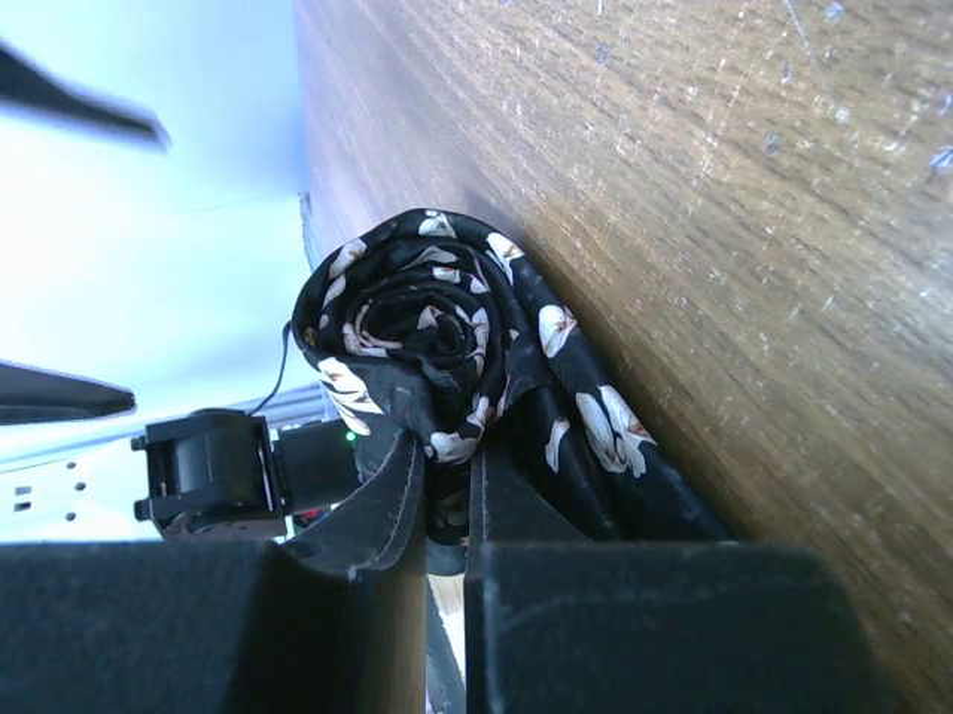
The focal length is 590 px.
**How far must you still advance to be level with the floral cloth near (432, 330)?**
1.6 cm

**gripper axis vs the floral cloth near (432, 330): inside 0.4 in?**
no

